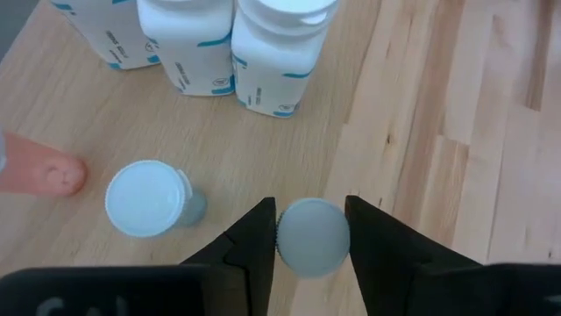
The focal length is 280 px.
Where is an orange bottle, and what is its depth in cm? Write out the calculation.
Position in the image: (41, 171)
Endpoints: (39, 195), (43, 146)
Size in pixels = √((43 - 39)² + (195 - 146)²) = 49 px
Real size ≈ 2.3 cm
Depth = focal length · real size / size in pixels = 280 · 2.3 / 49 = 13.1 cm
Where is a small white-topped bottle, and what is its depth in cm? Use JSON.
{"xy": [279, 33], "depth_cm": 10.3}
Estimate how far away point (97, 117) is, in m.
0.16
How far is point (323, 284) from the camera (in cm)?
29.7
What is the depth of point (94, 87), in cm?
16.1
